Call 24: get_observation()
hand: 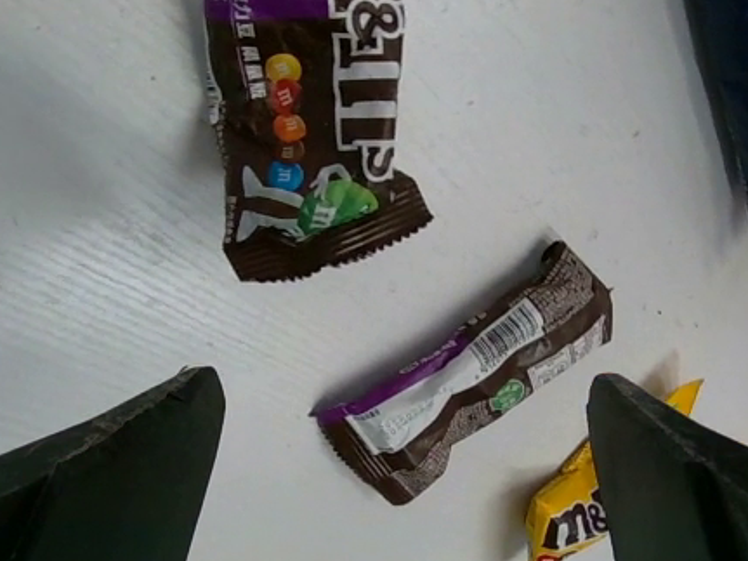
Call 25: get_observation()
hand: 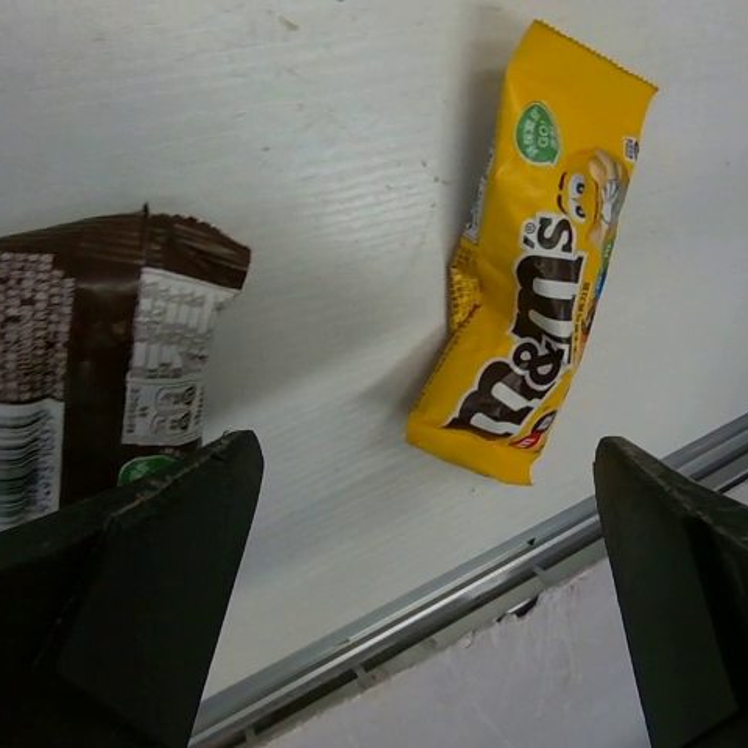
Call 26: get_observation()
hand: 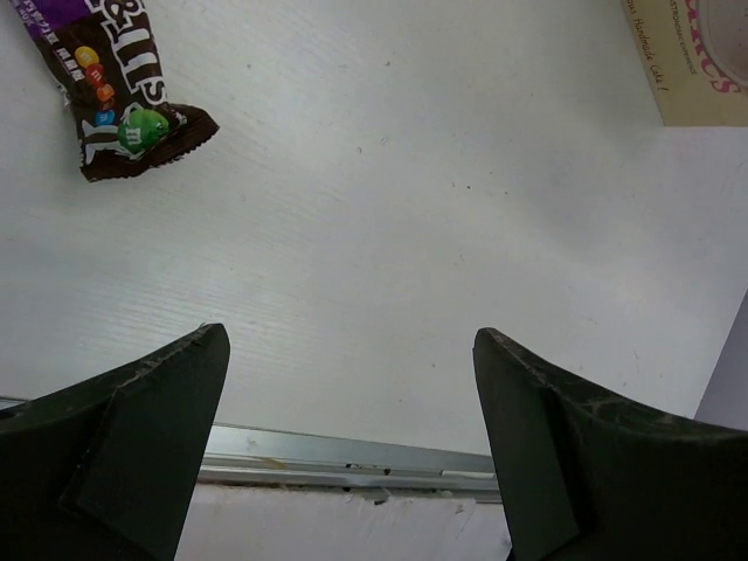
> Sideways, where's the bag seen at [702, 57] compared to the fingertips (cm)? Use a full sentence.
Centering the tool tip on the bag seen at [702, 57] calls for a sideways translation of 27.2 centimetres to the right.
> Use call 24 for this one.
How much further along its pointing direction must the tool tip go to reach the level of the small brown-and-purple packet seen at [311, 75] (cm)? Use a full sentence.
Moving straight along its axis, the tool tip reaches the level of the small brown-and-purple packet seen at [311, 75] after 7.2 centimetres.
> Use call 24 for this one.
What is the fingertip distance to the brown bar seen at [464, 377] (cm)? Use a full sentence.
The distance from the fingertips to the brown bar seen at [464, 377] is 11.1 centimetres.
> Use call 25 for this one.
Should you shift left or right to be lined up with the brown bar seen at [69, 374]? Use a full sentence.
Horizontally, the brown bar seen at [69, 374] is offset from the gripper to the left.
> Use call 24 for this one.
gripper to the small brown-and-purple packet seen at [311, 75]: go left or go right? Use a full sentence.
In the photo, the small brown-and-purple packet seen at [311, 75] is found to the left of the gripper.
